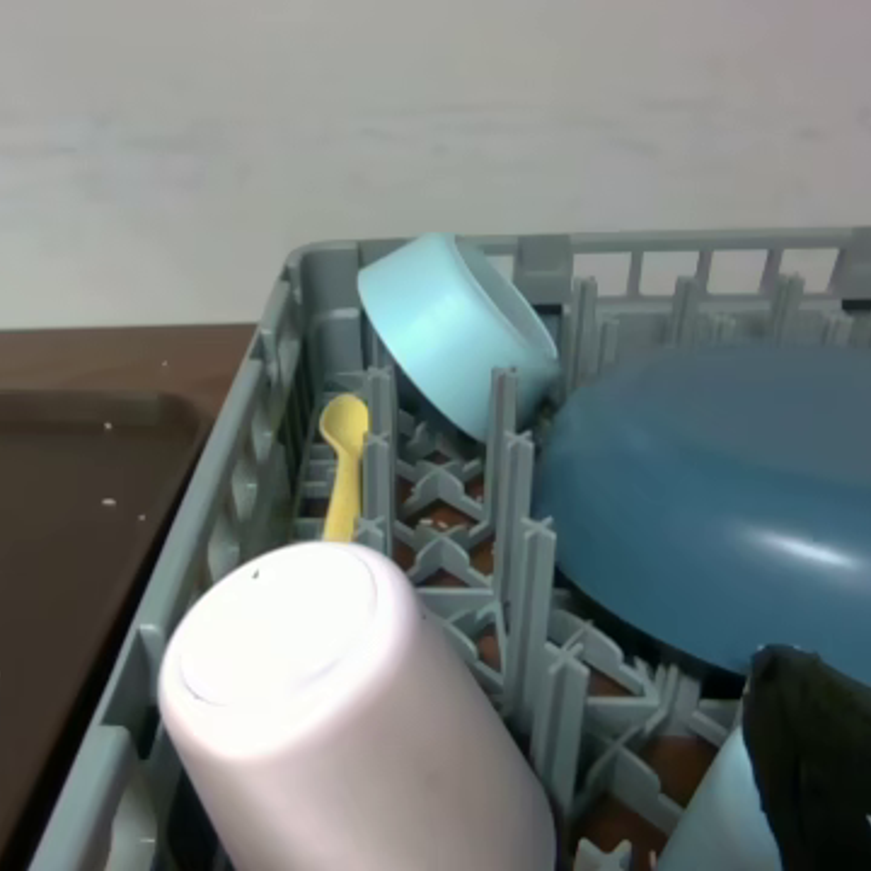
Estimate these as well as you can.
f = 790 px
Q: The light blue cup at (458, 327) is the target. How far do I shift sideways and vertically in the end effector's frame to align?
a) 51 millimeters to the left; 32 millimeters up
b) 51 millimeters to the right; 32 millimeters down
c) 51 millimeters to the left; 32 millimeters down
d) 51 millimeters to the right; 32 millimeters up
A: b)
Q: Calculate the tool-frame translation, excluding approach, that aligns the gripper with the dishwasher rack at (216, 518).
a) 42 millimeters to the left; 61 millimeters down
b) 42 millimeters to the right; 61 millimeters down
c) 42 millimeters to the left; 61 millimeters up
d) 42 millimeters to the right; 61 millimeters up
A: a)
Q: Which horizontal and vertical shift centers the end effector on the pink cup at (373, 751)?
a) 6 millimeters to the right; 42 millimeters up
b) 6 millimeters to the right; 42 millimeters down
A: b)
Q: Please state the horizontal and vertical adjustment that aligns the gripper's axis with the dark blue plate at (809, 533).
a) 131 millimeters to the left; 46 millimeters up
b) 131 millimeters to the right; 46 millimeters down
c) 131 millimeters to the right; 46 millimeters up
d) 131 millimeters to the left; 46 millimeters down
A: b)
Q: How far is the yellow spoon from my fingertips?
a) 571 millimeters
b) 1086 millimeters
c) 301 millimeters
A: c)
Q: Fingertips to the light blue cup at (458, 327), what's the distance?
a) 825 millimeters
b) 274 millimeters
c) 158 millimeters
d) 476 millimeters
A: b)
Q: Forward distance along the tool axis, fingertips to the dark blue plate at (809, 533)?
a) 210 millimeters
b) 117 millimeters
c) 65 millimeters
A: b)
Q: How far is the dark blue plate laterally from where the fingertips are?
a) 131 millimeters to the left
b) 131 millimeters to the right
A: b)
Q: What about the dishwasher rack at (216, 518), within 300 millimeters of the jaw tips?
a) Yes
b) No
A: a)
